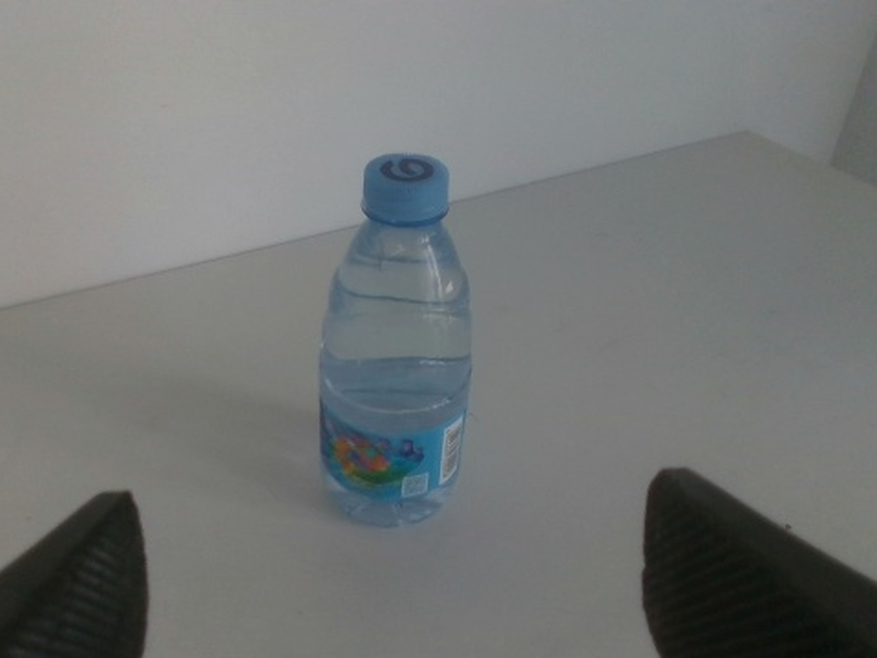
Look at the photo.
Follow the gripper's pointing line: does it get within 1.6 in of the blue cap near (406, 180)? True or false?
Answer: True
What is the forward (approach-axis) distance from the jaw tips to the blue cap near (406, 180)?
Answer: 20.2 cm
